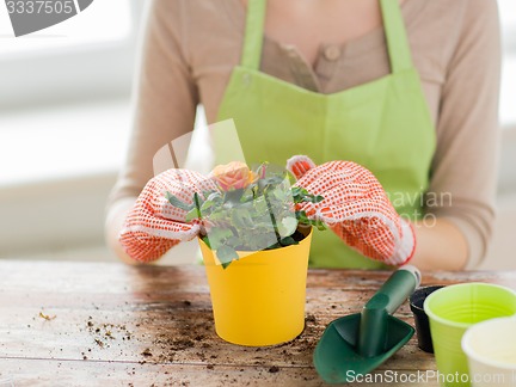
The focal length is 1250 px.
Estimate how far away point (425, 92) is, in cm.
185.5
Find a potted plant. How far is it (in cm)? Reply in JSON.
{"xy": [253, 252], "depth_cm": 137.1}
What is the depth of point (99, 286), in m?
1.604
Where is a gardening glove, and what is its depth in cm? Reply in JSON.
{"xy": [355, 208], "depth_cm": 144.3}
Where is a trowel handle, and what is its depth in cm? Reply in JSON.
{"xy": [395, 289], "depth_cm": 144.1}
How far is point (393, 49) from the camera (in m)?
1.836
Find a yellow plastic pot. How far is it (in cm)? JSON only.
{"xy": [259, 294], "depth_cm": 140.5}
